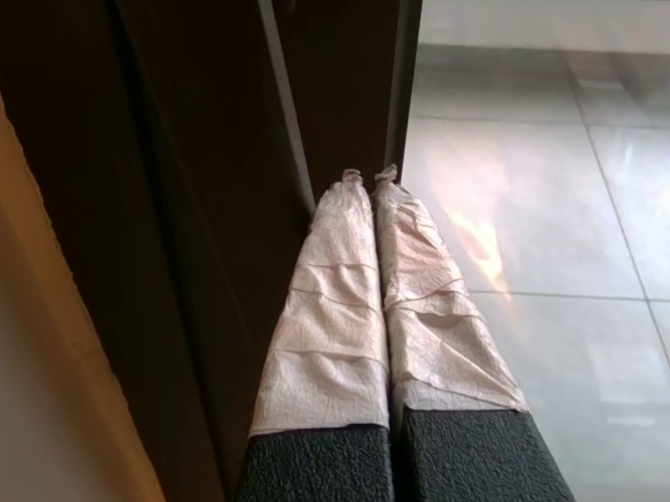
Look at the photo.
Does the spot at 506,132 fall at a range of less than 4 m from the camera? Yes.
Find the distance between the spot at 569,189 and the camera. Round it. Around 1.7 m.
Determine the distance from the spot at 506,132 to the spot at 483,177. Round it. Around 0.2 m.
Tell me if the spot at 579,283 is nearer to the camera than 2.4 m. Yes.
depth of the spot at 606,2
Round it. Around 1.8 m.
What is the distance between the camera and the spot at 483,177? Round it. Around 1.7 m.
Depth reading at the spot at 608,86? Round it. Around 1.9 m.
